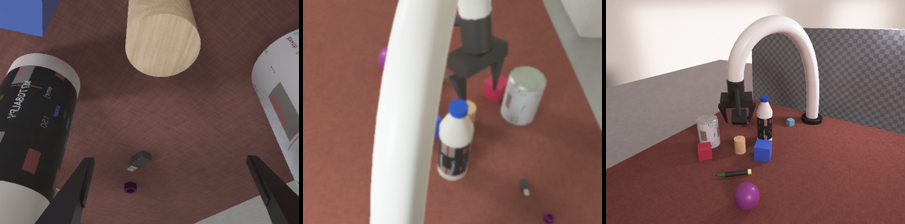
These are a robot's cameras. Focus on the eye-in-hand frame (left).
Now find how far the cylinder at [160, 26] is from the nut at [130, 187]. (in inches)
~10.3 inches.
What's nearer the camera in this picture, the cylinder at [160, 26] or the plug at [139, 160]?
The cylinder.
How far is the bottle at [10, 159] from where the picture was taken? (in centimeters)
~14.0 centimeters.
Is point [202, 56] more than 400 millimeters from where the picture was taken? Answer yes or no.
No.
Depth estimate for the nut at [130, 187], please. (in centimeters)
~34.8 centimeters.
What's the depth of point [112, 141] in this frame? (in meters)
~0.287 meters.
